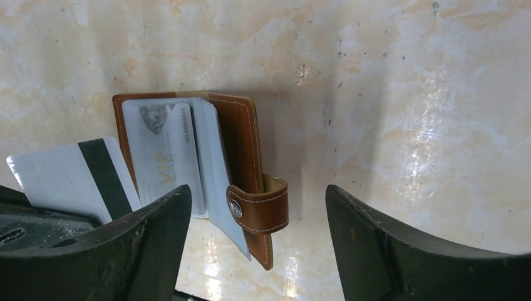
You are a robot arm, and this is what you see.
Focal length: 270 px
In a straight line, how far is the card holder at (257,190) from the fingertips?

1.4 cm

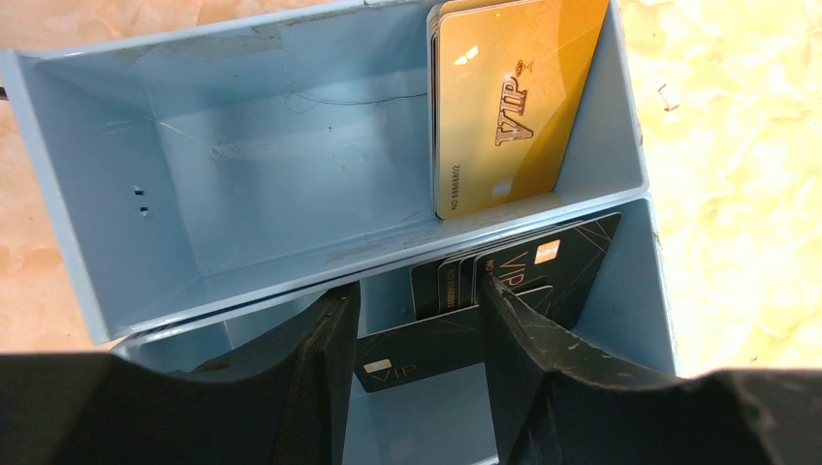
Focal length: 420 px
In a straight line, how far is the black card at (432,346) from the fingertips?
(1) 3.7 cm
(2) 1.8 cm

(1)

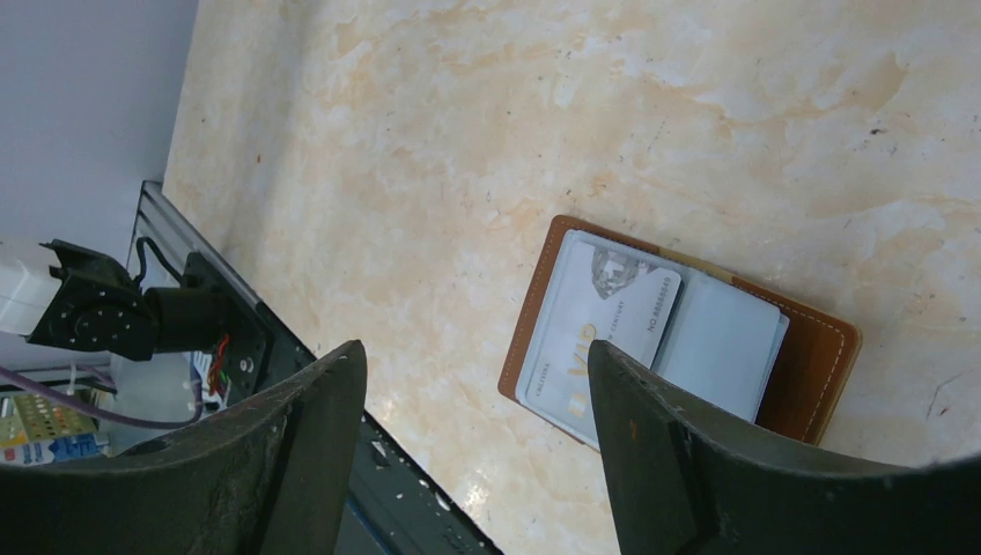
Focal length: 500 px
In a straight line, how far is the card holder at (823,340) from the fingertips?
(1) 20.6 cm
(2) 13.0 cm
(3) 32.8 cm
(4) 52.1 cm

(2)

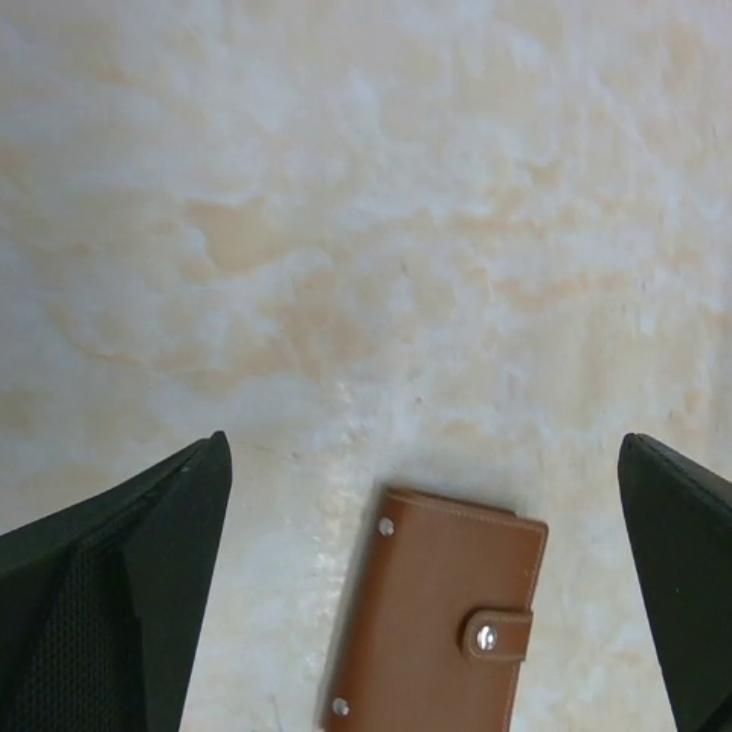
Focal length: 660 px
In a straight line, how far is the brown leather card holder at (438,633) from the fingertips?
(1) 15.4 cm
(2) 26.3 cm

(1)

